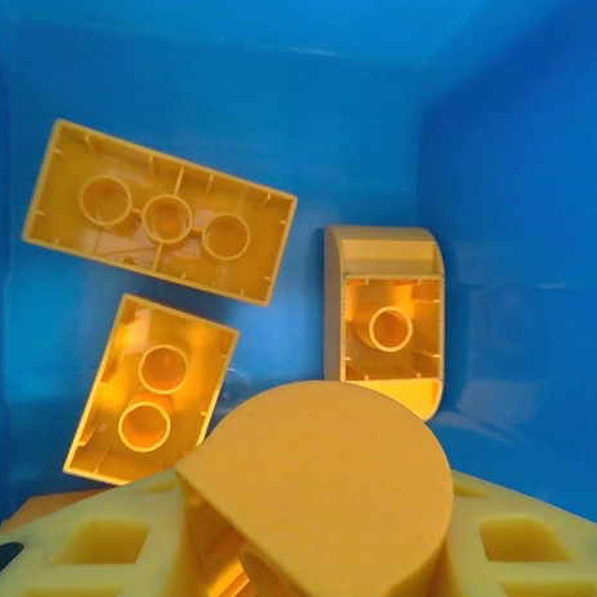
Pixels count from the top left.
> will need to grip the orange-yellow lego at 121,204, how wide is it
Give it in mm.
31 mm.
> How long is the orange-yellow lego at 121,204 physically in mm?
63 mm.
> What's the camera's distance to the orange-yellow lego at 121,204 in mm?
131 mm.
